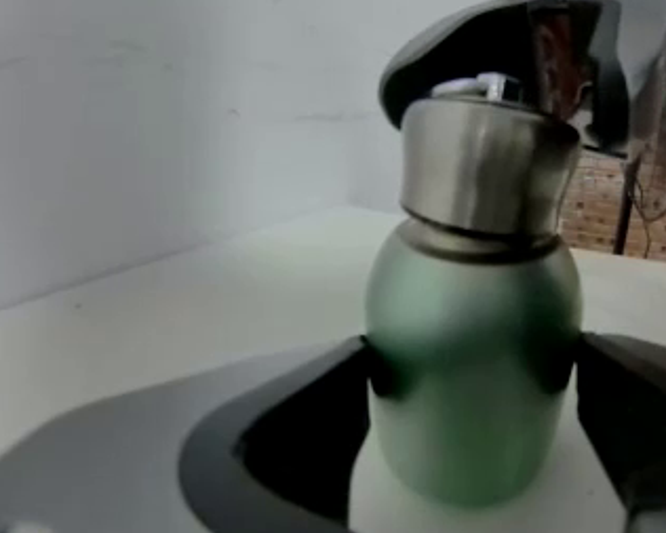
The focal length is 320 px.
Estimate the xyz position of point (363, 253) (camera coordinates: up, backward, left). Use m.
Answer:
(0.012, -0.333, -0.030)

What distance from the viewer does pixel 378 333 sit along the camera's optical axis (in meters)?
0.11

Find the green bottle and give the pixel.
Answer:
[471,327]

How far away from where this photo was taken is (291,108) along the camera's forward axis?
38.8 cm

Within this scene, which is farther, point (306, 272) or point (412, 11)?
point (412, 11)

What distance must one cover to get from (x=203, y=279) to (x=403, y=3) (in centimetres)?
54.0

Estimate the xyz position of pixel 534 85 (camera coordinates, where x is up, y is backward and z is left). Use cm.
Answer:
(9.6, -12.6, -10.1)

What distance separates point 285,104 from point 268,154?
0.07 m

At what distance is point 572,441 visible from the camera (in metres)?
0.12

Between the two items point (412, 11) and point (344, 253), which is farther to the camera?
point (412, 11)

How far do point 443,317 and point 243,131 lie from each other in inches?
13.51

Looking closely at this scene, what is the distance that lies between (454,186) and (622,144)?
4.5cm

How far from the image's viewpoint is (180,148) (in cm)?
31.8

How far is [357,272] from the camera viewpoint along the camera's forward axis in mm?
299

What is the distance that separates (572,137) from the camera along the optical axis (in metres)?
0.06

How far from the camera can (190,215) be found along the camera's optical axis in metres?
0.35

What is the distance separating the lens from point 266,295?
0.27 meters

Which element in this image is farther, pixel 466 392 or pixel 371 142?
pixel 371 142
